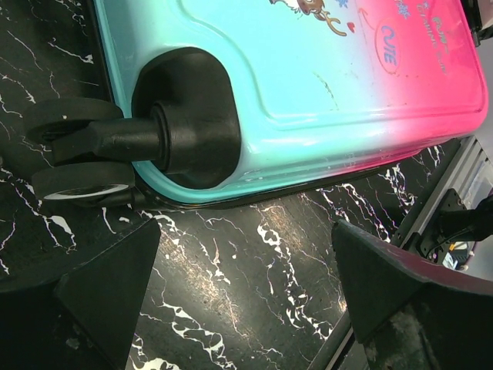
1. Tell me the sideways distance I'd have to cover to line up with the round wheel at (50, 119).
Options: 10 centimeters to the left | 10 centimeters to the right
10 centimeters to the left
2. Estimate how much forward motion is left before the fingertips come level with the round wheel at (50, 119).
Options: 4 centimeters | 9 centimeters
4 centimeters
